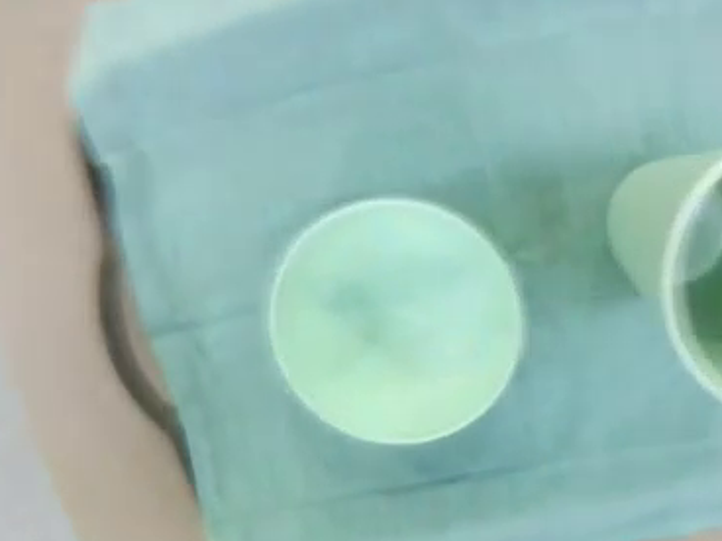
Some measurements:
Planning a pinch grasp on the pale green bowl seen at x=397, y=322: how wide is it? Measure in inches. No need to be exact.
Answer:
5 inches
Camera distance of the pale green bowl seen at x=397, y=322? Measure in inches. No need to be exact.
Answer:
14 inches
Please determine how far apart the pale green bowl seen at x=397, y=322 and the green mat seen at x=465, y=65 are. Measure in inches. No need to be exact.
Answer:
5 inches
